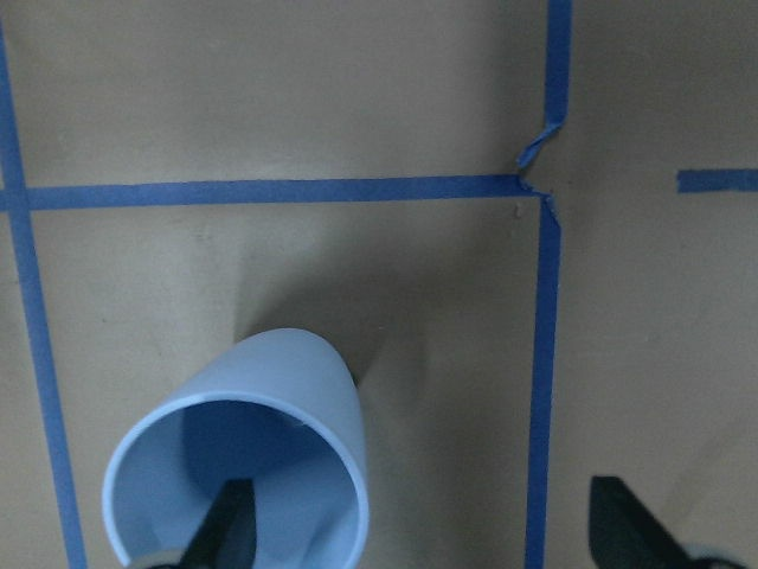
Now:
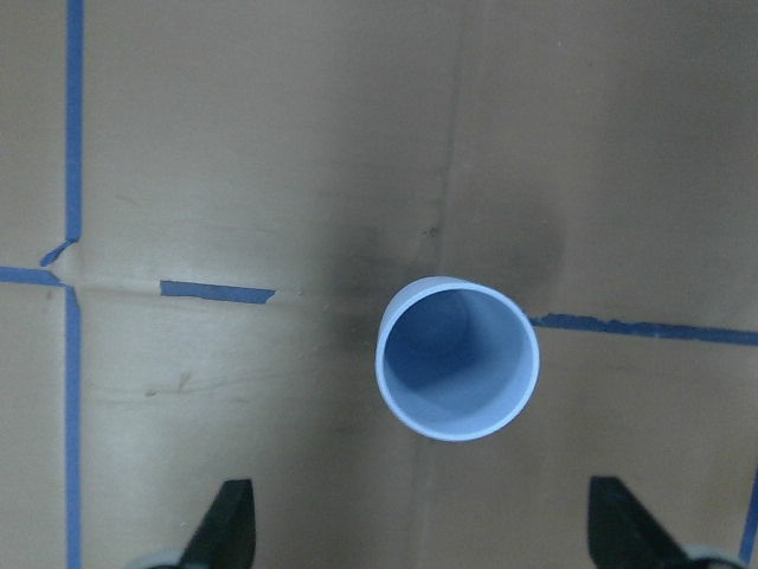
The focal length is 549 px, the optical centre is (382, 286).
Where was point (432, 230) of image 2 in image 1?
out of view
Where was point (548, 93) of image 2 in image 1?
out of view
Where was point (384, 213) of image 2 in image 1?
out of view
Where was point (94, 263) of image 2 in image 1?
[581, 157]
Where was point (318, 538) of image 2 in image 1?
out of view
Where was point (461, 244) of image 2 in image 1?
out of view
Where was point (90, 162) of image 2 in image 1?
[580, 0]
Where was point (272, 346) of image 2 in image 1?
out of view
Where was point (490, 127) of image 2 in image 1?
out of view
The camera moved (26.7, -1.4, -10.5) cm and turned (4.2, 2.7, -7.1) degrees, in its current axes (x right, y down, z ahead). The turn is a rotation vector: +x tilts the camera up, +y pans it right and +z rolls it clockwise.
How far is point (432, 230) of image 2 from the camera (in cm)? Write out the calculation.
Same point in image 1: out of view, so can't triangulate
Depth by eye ≈ 35.8 cm
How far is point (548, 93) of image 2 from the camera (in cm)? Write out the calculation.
Same point in image 1: out of view, so can't triangulate
Depth by eye ≈ 34.7 cm
